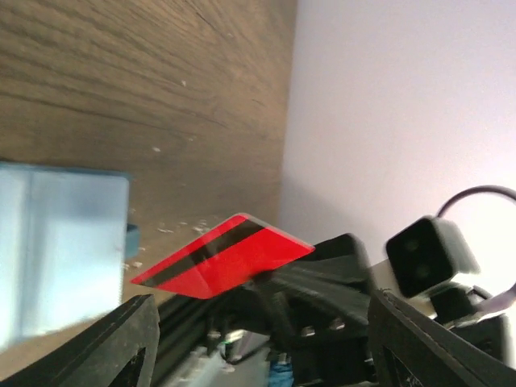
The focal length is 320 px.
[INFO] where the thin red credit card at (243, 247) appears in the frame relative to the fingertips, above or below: above
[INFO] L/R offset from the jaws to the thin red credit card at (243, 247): left: 0.9 cm
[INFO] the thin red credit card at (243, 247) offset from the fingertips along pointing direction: 5.2 cm
